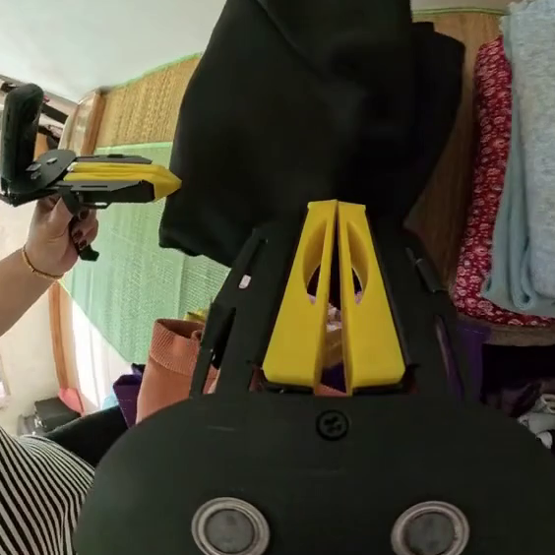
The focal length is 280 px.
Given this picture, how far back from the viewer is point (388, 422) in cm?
5.0

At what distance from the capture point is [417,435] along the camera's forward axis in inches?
1.85

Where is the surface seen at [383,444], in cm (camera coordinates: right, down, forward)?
(1.8, 3.4, 4.8)

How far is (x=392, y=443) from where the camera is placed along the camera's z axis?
0.156ft

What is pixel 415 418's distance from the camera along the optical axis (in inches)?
1.93

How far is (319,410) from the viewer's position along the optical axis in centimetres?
5.5

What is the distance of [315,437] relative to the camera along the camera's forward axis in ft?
0.17

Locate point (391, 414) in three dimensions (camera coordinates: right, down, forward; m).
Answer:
(0.021, 0.029, 0.051)

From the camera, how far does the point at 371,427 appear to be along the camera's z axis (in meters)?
0.05

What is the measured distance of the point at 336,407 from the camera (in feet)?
0.18

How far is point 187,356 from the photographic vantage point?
0.37m
